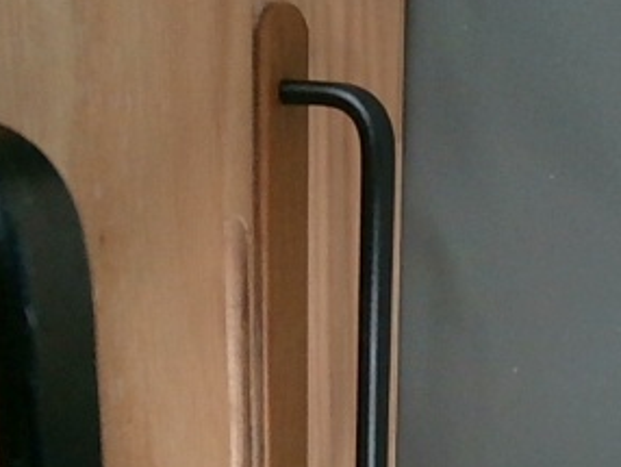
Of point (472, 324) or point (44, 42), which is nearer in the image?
point (44, 42)

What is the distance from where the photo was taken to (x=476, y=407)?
382 millimetres

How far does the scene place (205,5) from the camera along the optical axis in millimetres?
205

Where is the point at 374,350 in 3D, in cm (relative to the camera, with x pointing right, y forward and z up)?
(2.0, 24.9, -3.5)

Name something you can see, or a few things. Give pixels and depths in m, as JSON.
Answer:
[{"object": "black bar handle", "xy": [24, 396], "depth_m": 0.101}]

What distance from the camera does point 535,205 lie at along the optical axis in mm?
354

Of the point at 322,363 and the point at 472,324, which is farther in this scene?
the point at 472,324

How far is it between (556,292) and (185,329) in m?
0.204

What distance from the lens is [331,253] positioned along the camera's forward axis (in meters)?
0.294

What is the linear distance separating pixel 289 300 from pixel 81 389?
6.19 inches

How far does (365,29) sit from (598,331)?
0.533 ft

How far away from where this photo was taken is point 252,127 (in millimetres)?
234

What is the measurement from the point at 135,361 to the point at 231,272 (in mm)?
47

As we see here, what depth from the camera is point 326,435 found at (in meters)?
0.303

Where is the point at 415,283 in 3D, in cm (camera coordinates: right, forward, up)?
(4.9, 38.4, -2.3)

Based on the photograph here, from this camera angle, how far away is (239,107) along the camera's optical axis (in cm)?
22.6

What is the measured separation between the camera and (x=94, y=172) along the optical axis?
6.68 inches
